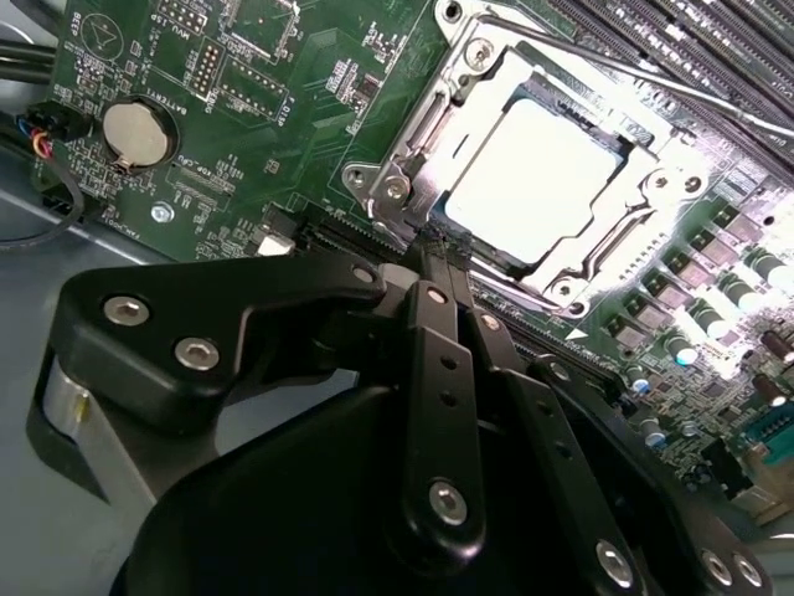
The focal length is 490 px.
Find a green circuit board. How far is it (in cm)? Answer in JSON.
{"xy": [248, 124], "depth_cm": 15.5}
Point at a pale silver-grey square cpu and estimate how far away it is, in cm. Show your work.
Location: (542, 178)
Edges: (495, 247), (572, 123)
Span in pixels = sqrt((572 - 495)^2 + (247 - 123)^2) = 146 px
Actual span: about 4.4 cm
Distance = focal length * actual span / span in pixels = 490 * 4.4 / 146 = 14.8 cm
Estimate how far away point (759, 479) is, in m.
0.20
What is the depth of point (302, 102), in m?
0.15
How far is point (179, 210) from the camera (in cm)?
17.1
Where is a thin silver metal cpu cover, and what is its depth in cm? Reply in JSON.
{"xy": [592, 256], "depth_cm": 16.8}
